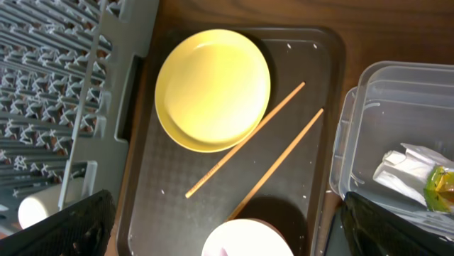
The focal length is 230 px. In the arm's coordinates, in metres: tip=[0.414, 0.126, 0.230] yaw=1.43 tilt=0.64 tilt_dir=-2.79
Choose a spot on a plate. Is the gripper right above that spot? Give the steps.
Plate: at (211, 93)
Spot straight below the gripper: (282, 174)
Error right in the image ≈ -0.104 m
Error up in the image ≈ 0.121 m
Image right, in the arm's axes = (cos(yaw), sin(yaw)) = (cos(1.43), sin(1.43)) = (0.140, 0.990)
Image up, in the arm's axes = (-sin(yaw), cos(yaw)) = (-0.990, 0.140)
Move = error right · image right + error up · image up = -0.104 · (0.140, 0.990) + 0.121 · (-0.990, 0.140) = (-0.134, -0.086) m
Goal = tip + move = (0.414, 0.126) + (-0.134, -0.086) = (0.280, 0.040) m
Length of the move = √((-0.134)² + (-0.086)²) = 0.159 m
Lined up (within 0.02 m)? 0.159 ≥ 0.02, so no
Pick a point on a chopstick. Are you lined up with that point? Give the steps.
Chopstick: at (237, 148)
Spot straight below the gripper: (282, 174)
Error right in the image ≈ -0.065 m
Error up in the image ≈ 0.035 m
Image right, in the arm's axes = (cos(yaw), sin(yaw)) = (cos(1.43), sin(1.43)) = (0.140, 0.990)
Image up, in the arm's axes = (-sin(yaw), cos(yaw)) = (-0.990, 0.140)
Move = error right · image right + error up · image up = -0.065 · (0.140, 0.990) + 0.035 · (-0.990, 0.140) = (-0.044, -0.059) m
Goal = tip + move = (0.414, 0.126) + (-0.044, -0.059) = (0.370, 0.067) m
Length of the move = √((-0.044)² + (-0.059)²) = 0.074 m
Lined up (within 0.02 m)? 0.074 ≥ 0.02, so no
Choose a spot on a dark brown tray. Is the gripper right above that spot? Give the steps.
Dark brown tray: at (169, 222)
Spot straight below the gripper: (282, 174)
Error right in the image ≈ -0.177 m
Error up in the image ≈ -0.081 m
Image right, in the arm's axes = (cos(yaw), sin(yaw)) = (cos(1.43), sin(1.43)) = (0.140, 0.990)
Image up, in the arm's axes = (-sin(yaw), cos(yaw)) = (-0.990, 0.140)
Move = error right · image right + error up · image up = -0.177 · (0.140, 0.990) + (-0.081) · (-0.990, 0.140) = (0.055, -0.187) m
Goal = tip + move = (0.414, 0.126) + (0.055, -0.187) = (0.469, -0.061) m
Length of the move = √(0.055² + (-0.187)²) = 0.195 m
Lined up (within 0.02 m)? 0.195 ≥ 0.02, so no
